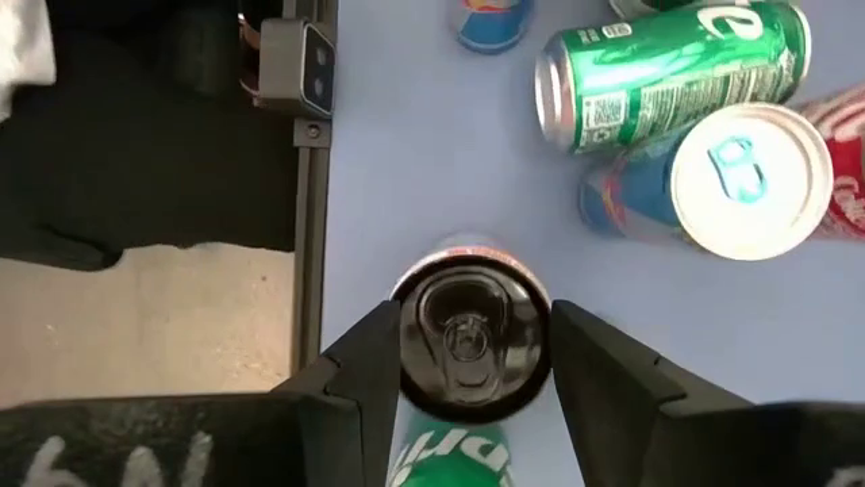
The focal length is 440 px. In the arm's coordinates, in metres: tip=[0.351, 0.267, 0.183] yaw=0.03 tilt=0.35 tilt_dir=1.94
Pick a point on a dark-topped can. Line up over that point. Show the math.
Dark-topped can: pixel (465, 336)
Spot straight below the gripper: (479, 310)
Gap right in the image ≈ -0.003 m
Gap up in the image ≈ -0.007 m
Image right, in the arm's axes = (cos(yaw), sin(yaw)) = (cos(0.03), sin(0.03)) = (1.000, 0.030)
Image up, in the arm's axes = (-sin(yaw), cos(yaw)) = (-0.030, 1.000)
Move = gap right × image right + gap up × image up = -0.003 × (1.000, 0.030) + (-0.007) × (-0.030, 1.000) = (-0.003, -0.007) m
New position = tip + move = (0.351, 0.267) + (-0.003, -0.007) = (0.348, 0.260) m
Distance to move = √((-0.003)² + (-0.007)²) = 0.008 m
Lined up to begin with (within 0.02 m)? 0.008 < 0.02, so yes
